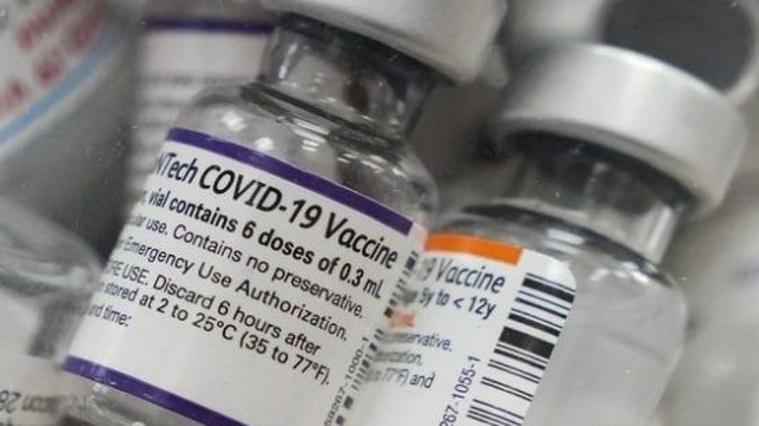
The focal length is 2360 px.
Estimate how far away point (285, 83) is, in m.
0.133
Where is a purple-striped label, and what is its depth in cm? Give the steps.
Pixel: (245, 295)
Endpoints: (73, 372), (411, 220)
Apparent size = √((411 − 73)² + (372 − 220)²) = 371 px
Actual size ≈ 2.0 cm
Depth = focal length × actual size ÷ apparent size = 2360 × 2.0 ÷ 371 = 12.7 cm
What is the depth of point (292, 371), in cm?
12.6
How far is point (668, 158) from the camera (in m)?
0.129
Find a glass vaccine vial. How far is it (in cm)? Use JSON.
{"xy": [281, 219], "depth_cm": 12.5}
